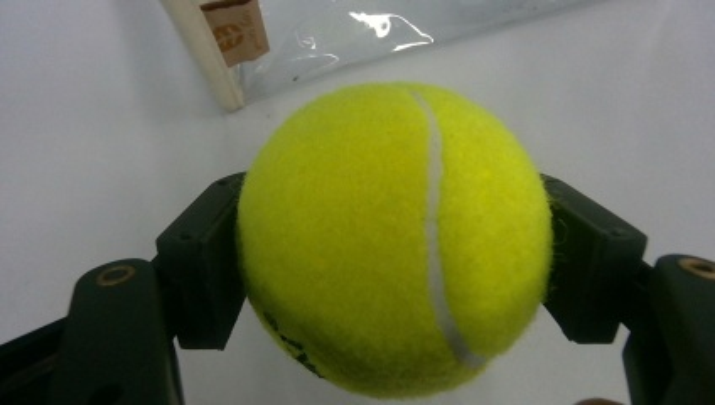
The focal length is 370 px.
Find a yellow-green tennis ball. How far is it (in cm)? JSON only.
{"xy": [395, 216], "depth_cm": 6.3}
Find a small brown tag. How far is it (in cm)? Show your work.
Location: (235, 17)
Edges: (215, 36), (261, 22)
Apparent size = sqrt((261 - 215)**2 + (36 - 22)**2) = 48 px
Actual size ~ 1.6 cm
Depth = focal length * actual size / apparent size = 370 * 1.6 / 48 = 12.3 cm
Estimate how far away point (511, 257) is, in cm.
6.6
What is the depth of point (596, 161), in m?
0.159
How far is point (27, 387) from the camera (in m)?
0.060
